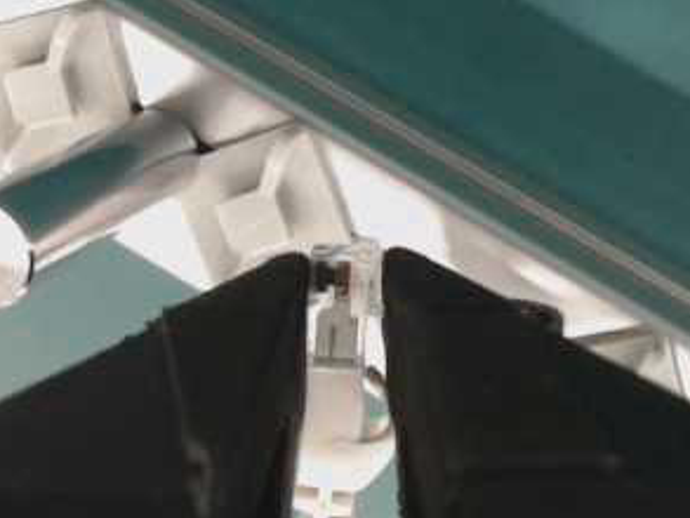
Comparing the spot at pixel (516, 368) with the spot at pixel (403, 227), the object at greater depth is the spot at pixel (403, 227).
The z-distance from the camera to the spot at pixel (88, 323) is 0.243 metres.
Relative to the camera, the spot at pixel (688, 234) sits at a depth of 0.214 metres.
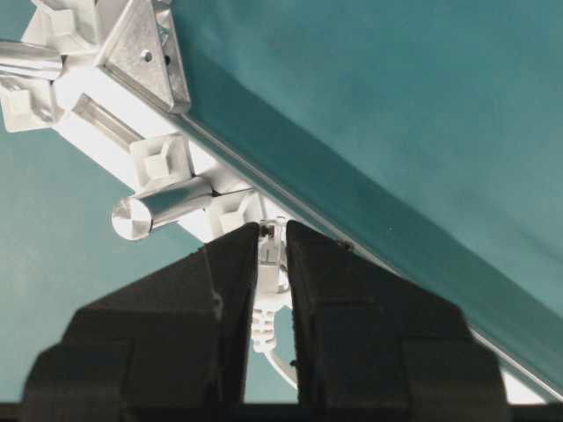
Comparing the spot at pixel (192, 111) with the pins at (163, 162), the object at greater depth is the spot at pixel (192, 111).
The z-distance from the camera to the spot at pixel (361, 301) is 0.090 metres.
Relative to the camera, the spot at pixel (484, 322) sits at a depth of 0.210 metres.
